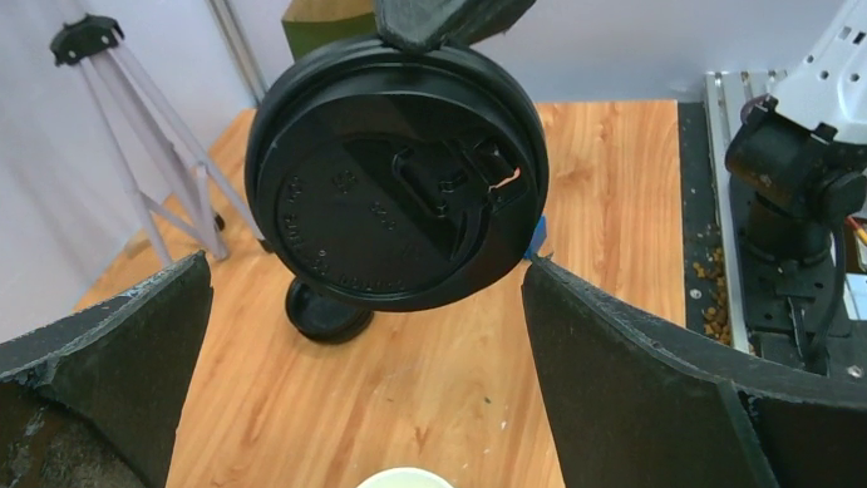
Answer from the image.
<question>Teleop check — nudging the hand 2 inches forward, would it still be short of the lid seen at (395, 175)? Answer yes or no.</question>
<answer>no</answer>
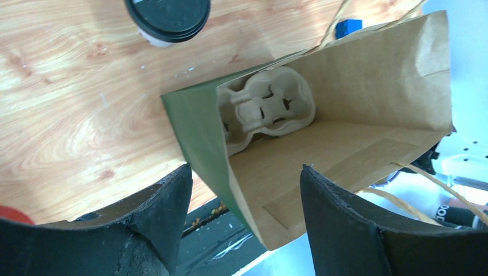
<question>Teleop check — nudging the hand 18 inches forward, would it still be short of the pulp cup carrier? Answer yes or no.</question>
<answer>no</answer>
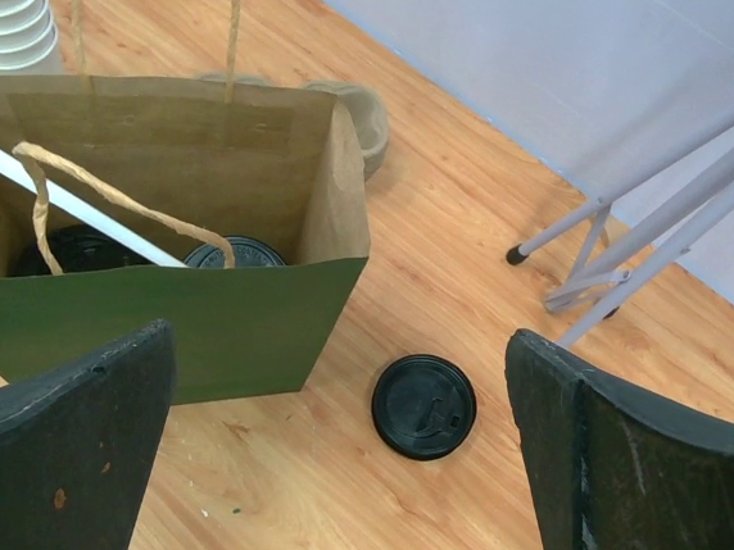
<question>Teleop check — nudging the hand 10 inches forward, would it still be short of the loose black lid? Answer yes or no.</question>
<answer>no</answer>
